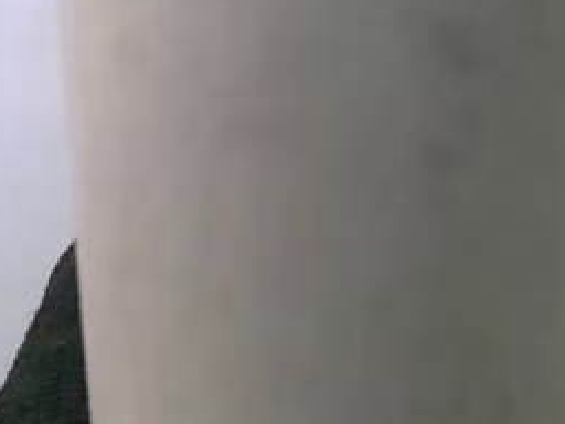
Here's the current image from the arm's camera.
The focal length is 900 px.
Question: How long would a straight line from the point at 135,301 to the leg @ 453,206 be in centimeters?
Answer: 2.2 cm.

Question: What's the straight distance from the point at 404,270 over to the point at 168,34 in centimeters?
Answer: 2.0 cm.

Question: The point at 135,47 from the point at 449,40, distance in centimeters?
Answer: 1.9 cm.

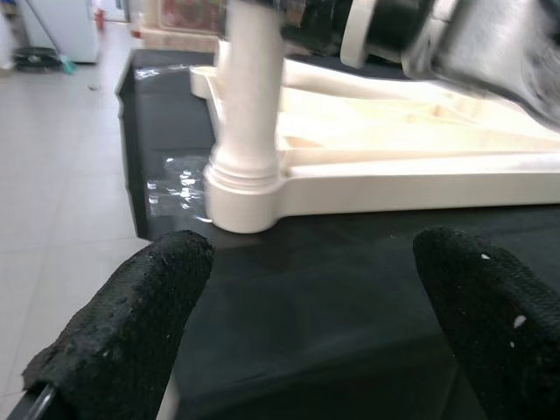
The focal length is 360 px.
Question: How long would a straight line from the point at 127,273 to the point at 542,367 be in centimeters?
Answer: 7.6 cm.

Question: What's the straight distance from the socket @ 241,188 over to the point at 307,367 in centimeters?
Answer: 12.5 cm.

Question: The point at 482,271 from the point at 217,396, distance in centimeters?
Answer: 16.1 cm.

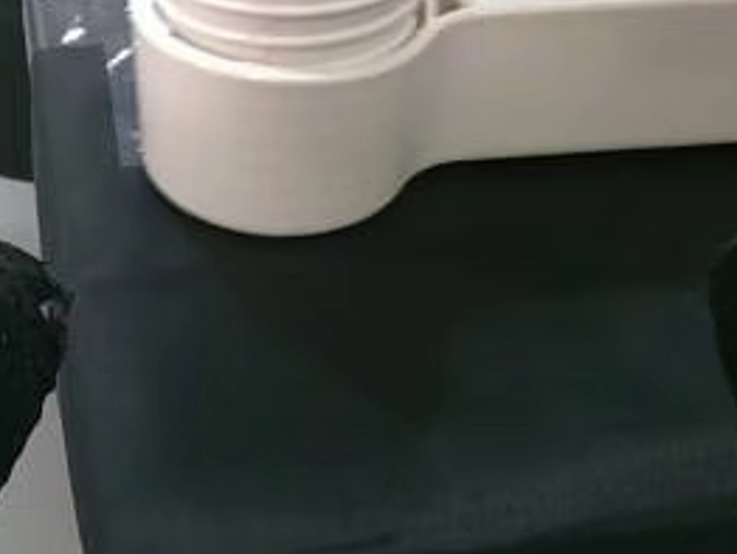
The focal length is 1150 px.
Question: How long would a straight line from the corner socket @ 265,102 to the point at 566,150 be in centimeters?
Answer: 8.1 cm.

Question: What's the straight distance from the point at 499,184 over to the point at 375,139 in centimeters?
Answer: 4.5 cm.

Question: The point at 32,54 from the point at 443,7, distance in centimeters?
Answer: 10.9 cm.

